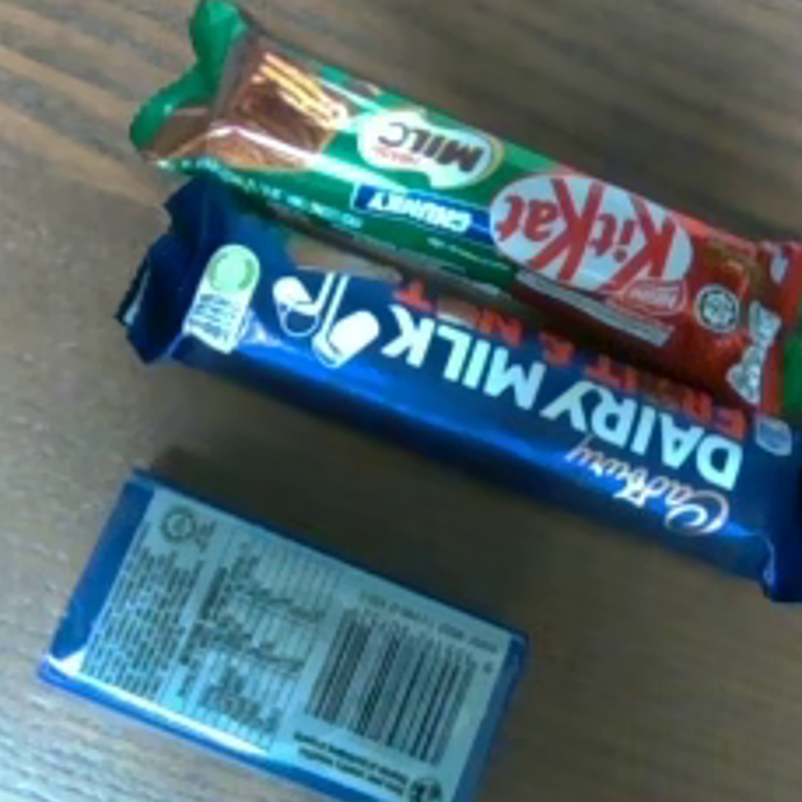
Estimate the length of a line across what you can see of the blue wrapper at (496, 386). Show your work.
Physical span ≈ 2.9 cm
Edge pixels: (464, 466), (522, 323)
Apparent span = sqrt((522 - 464)^2 + (466 - 323)^2) = 154 px
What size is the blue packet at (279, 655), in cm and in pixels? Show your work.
Physical span ≈ 7.6 cm
Edge pixels: (85, 572), (490, 746)
Apparent span = sqrt((490 - 85)^2 + (746 - 572)^2) = 441 px
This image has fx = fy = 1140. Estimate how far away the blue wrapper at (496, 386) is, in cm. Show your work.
Depth = focal length * physical span / apparent span = 1140 * 2.9 / 154 = 21.5 cm
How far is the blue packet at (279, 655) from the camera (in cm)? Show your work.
Depth = focal length * physical span / apparent span = 1140 * 7.6 / 441 = 19.6 cm
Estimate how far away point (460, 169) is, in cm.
21.7
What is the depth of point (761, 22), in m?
0.26
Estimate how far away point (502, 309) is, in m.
0.22
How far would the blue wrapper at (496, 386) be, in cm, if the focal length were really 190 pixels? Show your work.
Depth = focal length * physical span / apparent span = 190 * 2.9 / 154 = 3.6 cm
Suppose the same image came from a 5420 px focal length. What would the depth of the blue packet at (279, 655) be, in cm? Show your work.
Depth = focal length * physical span / apparent span = 5420 * 7.6 / 441 = 93.4 cm
